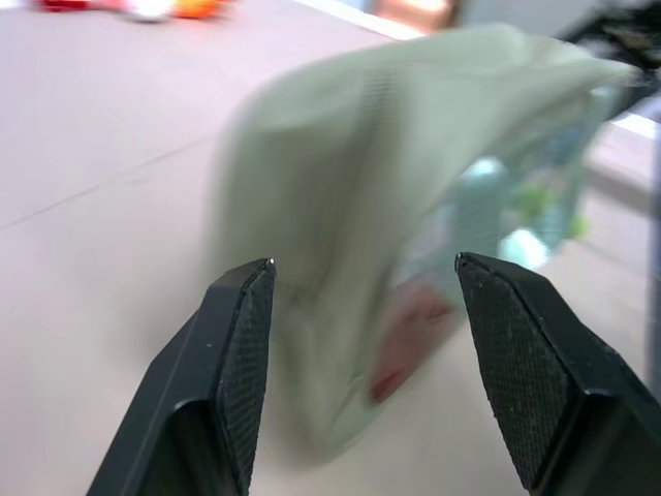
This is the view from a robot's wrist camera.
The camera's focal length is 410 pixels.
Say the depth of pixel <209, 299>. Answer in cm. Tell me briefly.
7.5 centimeters, roughly.
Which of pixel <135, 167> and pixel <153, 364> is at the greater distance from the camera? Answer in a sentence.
Pixel <135, 167>, it's more distant.
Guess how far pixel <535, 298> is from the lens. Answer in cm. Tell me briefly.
7.3 centimeters.
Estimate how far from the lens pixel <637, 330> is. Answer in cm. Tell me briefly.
29.5 centimeters or so.
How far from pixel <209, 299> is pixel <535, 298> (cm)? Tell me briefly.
~5.9 centimeters
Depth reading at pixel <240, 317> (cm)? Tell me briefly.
7.0 centimeters, roughly.
